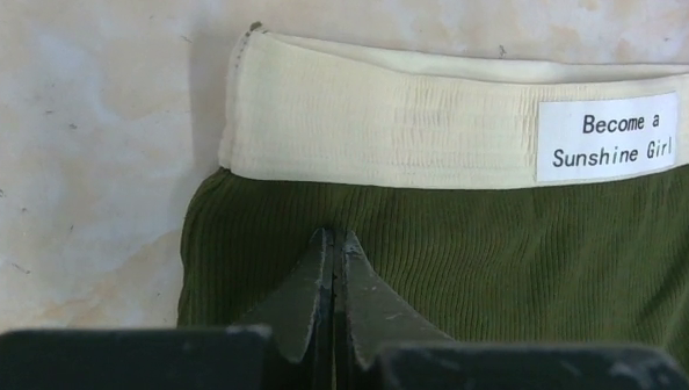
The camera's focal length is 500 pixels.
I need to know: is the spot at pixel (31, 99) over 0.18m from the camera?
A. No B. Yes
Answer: A.
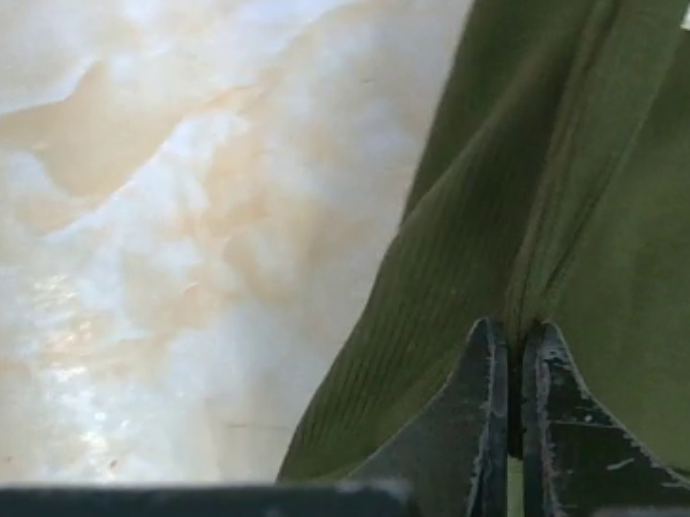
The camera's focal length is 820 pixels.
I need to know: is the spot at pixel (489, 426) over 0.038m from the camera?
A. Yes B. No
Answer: A.
